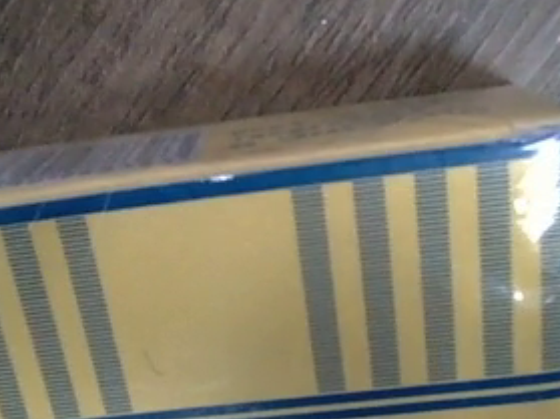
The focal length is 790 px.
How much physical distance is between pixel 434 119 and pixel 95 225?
3.1 cm

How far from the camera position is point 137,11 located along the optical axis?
0.08 m

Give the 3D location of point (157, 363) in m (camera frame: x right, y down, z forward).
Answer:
(-0.011, 0.014, 0.071)

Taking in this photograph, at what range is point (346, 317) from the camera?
69 millimetres

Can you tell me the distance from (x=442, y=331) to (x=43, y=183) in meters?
0.04

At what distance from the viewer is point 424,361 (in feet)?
0.23

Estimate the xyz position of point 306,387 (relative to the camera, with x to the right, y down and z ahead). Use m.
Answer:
(0.002, 0.017, 0.072)

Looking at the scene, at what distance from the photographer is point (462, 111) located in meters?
0.07

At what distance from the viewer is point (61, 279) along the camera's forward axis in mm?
69

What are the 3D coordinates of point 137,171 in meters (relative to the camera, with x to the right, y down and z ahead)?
(-0.012, -0.003, 0.067)

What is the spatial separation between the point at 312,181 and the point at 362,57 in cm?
2.2

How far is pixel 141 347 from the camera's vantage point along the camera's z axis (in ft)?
0.23

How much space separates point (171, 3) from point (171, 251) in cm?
2.8

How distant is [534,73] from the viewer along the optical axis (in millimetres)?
83

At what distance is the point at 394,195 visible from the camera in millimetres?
66

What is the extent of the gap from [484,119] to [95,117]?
4.1 centimetres

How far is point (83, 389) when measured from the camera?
0.07 metres

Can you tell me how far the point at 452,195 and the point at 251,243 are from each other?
0.02 metres
